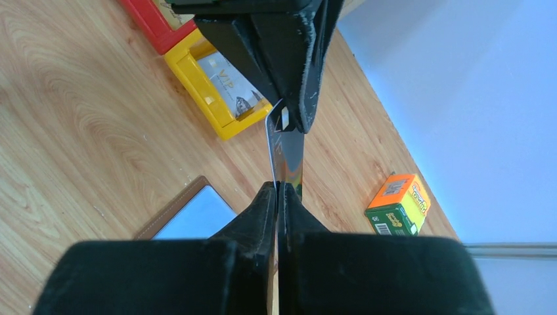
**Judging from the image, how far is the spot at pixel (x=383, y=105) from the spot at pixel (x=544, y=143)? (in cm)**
31.9

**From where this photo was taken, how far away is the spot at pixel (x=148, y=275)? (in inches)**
1.2

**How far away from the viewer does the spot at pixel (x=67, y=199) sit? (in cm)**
25.3

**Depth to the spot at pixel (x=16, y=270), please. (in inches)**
8.8

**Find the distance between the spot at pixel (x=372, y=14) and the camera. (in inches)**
23.7

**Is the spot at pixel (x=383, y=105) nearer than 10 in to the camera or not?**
No.

